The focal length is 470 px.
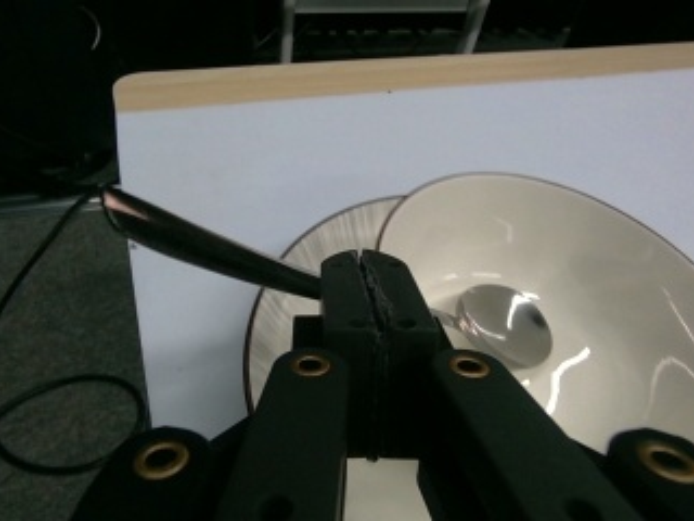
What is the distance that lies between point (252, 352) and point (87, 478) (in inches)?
30.58

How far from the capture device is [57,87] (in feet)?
3.665

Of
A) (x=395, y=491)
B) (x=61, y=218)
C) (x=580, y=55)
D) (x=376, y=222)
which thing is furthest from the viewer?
(x=61, y=218)

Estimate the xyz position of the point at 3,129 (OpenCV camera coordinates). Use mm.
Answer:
(-823, -314, 1071)

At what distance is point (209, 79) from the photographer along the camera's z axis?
0.388 metres

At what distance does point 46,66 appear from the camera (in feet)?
3.547

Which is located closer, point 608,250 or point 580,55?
point 608,250

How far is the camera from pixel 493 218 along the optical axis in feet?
0.607

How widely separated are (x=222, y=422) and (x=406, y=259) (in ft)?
0.308

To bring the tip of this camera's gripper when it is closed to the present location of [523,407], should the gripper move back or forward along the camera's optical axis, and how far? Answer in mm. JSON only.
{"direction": "back", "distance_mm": 50}

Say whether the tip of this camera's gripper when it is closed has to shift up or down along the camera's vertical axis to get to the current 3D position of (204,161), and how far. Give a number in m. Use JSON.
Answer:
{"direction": "up", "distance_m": 0.067}

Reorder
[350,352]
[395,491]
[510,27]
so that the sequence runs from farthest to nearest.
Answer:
[510,27]
[395,491]
[350,352]

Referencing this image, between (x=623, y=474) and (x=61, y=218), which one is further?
(x=61, y=218)

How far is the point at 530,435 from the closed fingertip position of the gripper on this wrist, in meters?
0.060

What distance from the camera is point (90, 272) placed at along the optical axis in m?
1.023

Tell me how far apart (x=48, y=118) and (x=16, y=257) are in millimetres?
374

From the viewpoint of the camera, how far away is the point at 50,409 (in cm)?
81.1

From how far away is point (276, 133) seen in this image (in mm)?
310

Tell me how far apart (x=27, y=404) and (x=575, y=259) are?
95.0 centimetres

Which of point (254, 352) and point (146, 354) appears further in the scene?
point (146, 354)

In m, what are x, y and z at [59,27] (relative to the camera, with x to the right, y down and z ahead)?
(-0.671, -0.545, 1.052)

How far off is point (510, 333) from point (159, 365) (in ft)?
0.459

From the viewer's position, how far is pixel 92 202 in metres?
1.161

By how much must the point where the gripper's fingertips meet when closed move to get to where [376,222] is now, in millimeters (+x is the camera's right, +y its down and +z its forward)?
(11, -25, 109)

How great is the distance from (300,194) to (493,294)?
0.131 metres

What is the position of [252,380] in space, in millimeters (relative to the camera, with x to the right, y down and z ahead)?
(-32, 41, 159)

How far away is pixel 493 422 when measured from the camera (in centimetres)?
6.1
